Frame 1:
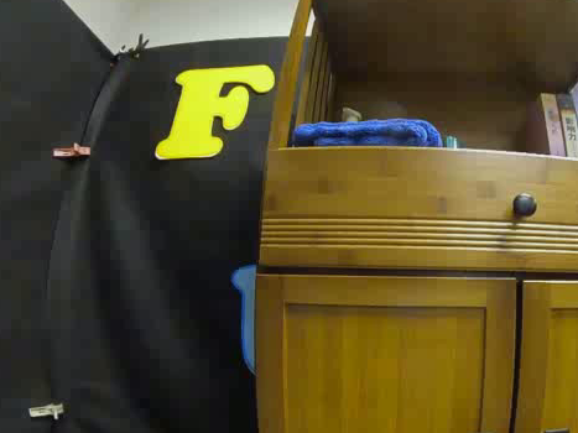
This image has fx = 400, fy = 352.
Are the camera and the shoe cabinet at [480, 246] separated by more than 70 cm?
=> No.
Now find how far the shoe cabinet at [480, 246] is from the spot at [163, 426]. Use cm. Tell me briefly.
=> approx 87.8 cm
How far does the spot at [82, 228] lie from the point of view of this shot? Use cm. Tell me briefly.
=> About 92.8 cm from the camera.
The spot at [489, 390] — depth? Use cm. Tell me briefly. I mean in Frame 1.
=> Its depth is about 33.4 cm.
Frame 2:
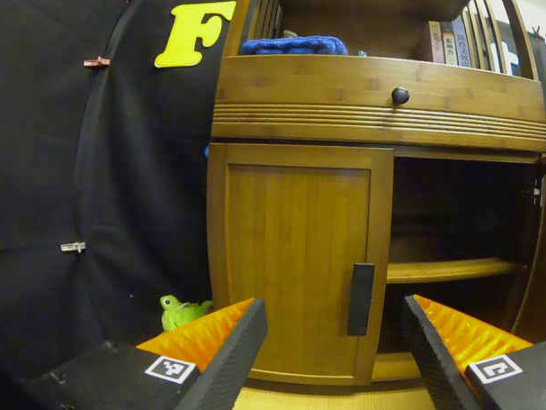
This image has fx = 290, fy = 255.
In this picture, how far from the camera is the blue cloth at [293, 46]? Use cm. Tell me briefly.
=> 43.3 cm from the camera.
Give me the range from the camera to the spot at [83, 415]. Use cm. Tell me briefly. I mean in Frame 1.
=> It's 79.8 cm away.
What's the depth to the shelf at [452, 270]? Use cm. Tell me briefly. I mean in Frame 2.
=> That's 40.6 cm.
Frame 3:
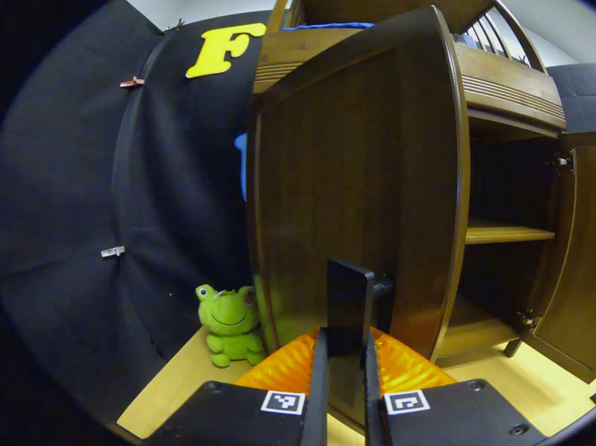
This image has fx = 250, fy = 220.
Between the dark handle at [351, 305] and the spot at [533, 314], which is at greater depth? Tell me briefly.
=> The spot at [533, 314], it's more distant.
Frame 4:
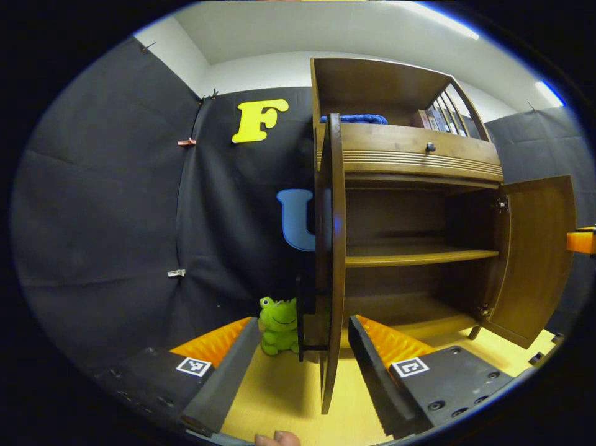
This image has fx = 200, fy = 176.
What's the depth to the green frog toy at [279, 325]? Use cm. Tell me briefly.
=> Depth: 52.4 cm.
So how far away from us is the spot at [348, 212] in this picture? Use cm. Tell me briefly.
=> It's about 76.3 cm away.
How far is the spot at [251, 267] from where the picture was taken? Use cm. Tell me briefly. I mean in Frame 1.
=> Around 86.9 cm.
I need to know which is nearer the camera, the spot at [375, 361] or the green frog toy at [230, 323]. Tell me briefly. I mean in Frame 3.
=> The spot at [375, 361] is the nearer one.
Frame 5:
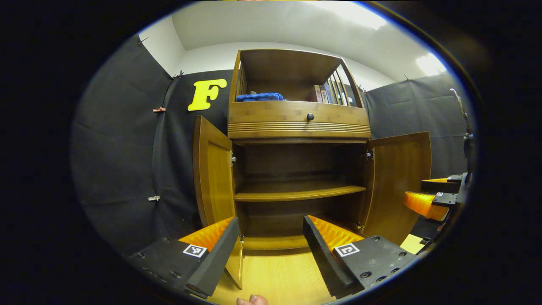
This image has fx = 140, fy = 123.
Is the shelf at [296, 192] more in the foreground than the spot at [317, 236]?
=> No.
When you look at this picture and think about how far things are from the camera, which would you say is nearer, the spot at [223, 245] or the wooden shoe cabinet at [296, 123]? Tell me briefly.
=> The spot at [223, 245] is closer to the camera.
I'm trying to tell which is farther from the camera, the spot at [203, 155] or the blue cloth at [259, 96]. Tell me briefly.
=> The blue cloth at [259, 96], it's more distant.
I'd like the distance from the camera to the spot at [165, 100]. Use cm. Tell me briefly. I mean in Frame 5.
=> That's 75.7 cm.
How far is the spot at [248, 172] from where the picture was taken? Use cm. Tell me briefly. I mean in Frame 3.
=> I'd estimate 33.1 cm.
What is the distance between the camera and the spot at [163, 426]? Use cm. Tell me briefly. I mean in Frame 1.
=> 82.2 cm from the camera.
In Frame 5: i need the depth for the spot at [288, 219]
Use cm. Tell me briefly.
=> Roughly 75.5 cm from the viewpoint.
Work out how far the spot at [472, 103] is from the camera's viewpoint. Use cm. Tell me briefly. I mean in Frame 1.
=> 82.6 cm or so.
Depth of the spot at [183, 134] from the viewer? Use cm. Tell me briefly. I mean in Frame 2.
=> Looks like 87.8 cm.
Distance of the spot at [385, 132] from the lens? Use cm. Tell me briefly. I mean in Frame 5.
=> I'd estimate 95.3 cm.
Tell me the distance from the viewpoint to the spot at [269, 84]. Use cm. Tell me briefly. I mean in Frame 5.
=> Estimated at 86.1 cm.
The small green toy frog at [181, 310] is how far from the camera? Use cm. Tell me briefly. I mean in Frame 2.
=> It's about 61.1 cm away.
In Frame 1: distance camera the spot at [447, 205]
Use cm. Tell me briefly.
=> 39.8 cm or so.
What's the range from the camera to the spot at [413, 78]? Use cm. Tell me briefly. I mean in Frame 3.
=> Maybe 10.6 cm.
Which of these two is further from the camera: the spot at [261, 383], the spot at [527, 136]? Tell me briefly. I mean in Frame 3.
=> The spot at [527, 136] is deeper.
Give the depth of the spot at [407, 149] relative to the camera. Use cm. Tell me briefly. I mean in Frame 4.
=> Somewhere near 40.3 cm.
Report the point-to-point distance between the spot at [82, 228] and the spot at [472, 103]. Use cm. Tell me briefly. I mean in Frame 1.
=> Estimated: 100.8 cm.
